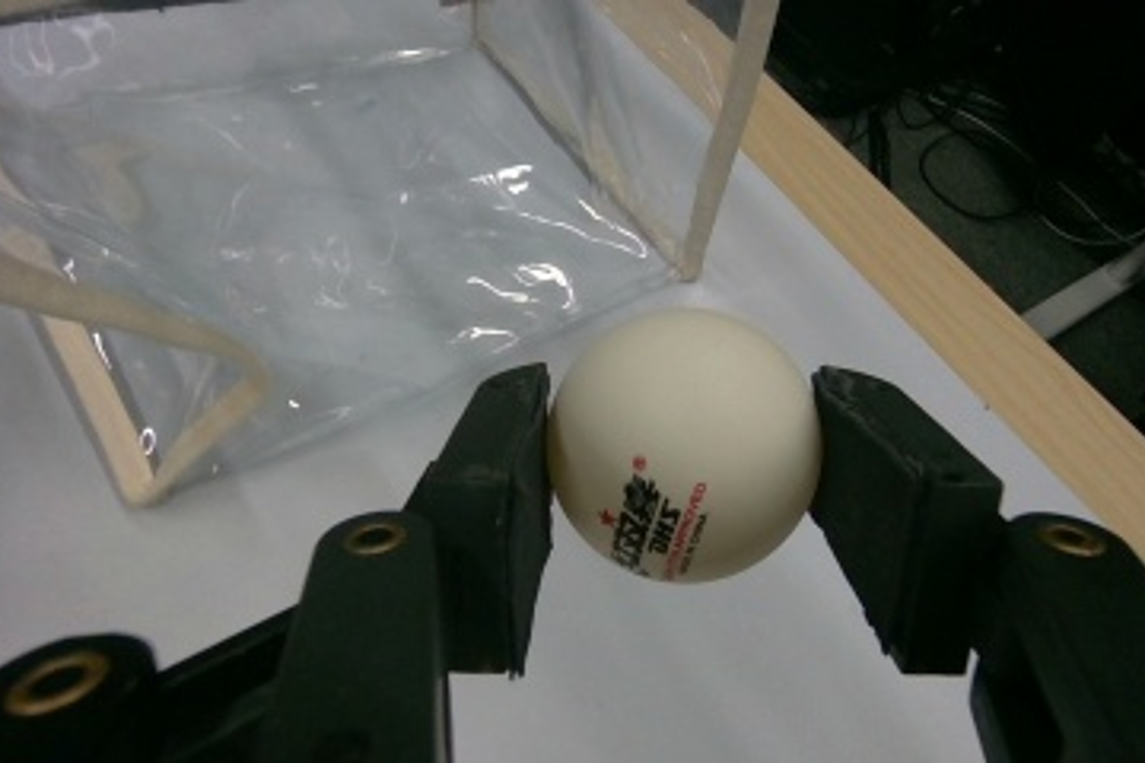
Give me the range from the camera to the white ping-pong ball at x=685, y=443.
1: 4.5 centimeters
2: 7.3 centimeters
2
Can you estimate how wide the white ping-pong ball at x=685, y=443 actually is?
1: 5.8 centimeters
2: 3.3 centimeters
2
